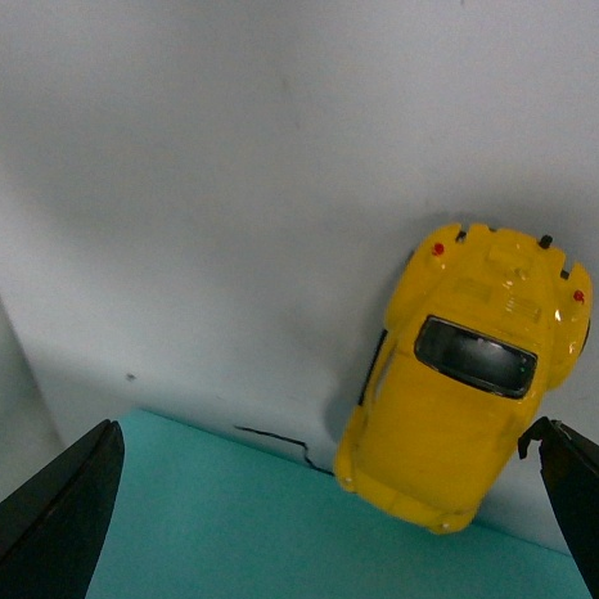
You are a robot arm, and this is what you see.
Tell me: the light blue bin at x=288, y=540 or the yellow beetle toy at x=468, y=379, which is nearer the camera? That would be the yellow beetle toy.
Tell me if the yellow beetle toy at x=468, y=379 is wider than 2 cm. yes
